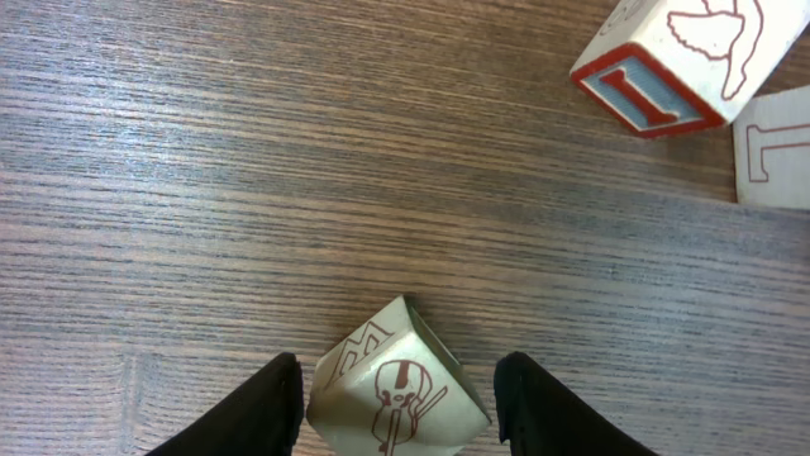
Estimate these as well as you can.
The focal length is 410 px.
Q1. How far is the bird at 718,32 from my fingertips?
A1. 10.0 cm

Q2. What's the horizontal offset of the red-faced cube at 681,56 from the tool tip in this view?
A2. 5.8 cm right

Q3. How far ahead of your fingertips is the red-faced cube at 681,56, counting only the way the gripper faces?
A3. 2.1 cm

